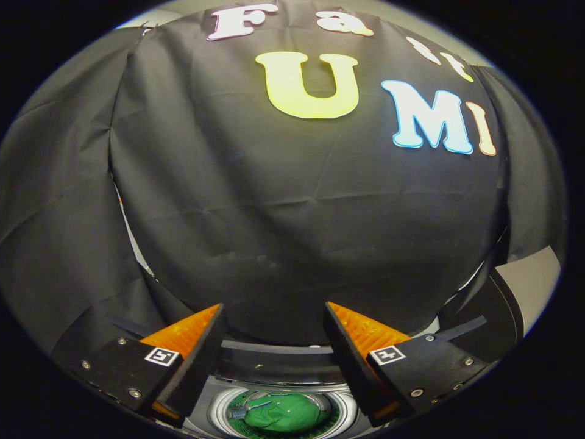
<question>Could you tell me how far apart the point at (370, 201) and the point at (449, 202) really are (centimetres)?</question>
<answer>I'd say 33.9 centimetres.</answer>
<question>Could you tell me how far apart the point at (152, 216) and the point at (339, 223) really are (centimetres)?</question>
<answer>I'd say 55.2 centimetres.</answer>
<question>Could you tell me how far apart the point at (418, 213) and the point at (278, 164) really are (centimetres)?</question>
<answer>I'd say 50.7 centimetres.</answer>
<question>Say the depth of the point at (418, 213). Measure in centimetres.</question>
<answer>About 59.9 centimetres from the camera.</answer>
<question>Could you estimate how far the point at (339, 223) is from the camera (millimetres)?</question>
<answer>About 606 millimetres from the camera.</answer>
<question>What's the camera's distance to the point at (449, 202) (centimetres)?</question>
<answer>The depth is 56.7 centimetres.</answer>
